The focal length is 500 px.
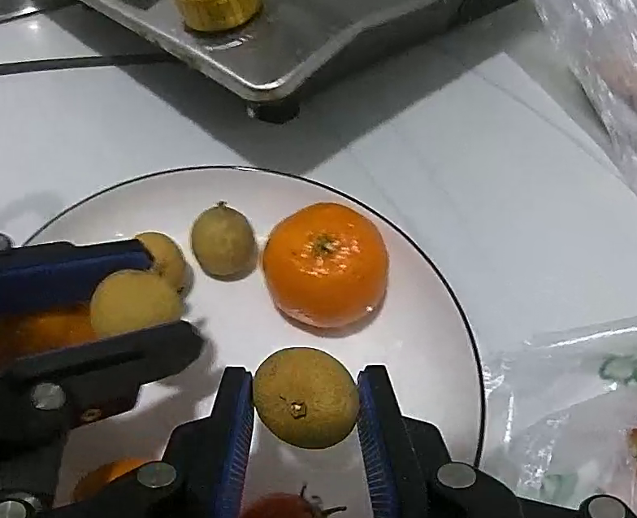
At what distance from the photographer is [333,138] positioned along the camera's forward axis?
26.7 cm

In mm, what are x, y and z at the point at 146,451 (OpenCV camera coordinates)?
(-57, 64, 150)

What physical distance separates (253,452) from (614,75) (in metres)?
0.306

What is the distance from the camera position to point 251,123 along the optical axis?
26.9cm

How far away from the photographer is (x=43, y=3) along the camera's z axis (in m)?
0.359

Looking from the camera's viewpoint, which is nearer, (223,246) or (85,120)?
(223,246)

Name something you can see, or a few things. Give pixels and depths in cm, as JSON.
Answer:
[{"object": "plate", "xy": [440, 287], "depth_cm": 17.2}, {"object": "yellow-brown fruit", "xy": [306, 399], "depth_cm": 10.9}]

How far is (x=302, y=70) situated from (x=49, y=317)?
131 mm

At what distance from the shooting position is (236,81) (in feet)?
0.626

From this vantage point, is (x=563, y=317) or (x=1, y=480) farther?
(x=563, y=317)

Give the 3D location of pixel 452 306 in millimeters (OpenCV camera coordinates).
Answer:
(46, 16, 168)

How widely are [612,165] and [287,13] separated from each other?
9.01 inches

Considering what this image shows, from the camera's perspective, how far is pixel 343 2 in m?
0.209

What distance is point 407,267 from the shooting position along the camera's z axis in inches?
7.13

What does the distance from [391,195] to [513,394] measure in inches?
4.53

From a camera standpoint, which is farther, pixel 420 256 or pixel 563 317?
pixel 563 317

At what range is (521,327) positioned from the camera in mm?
204

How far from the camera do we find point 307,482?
0.150 m
